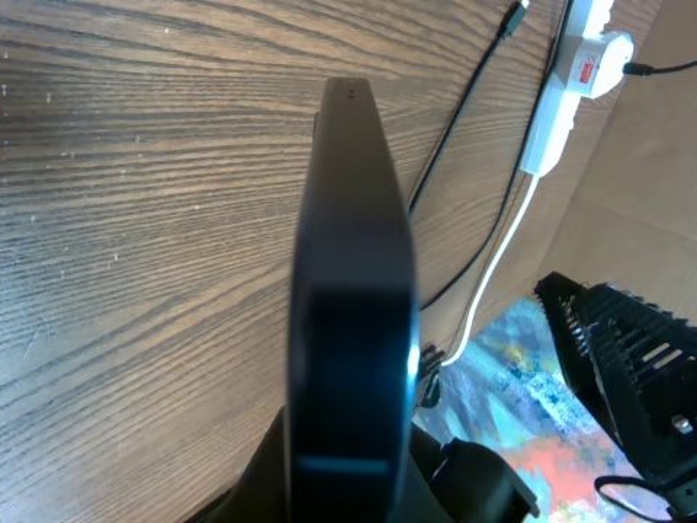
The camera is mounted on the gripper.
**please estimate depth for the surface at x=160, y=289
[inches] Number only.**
8.7

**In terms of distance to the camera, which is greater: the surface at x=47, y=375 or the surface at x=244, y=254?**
surface at x=244, y=254

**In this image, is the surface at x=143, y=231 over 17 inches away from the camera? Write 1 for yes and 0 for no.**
0

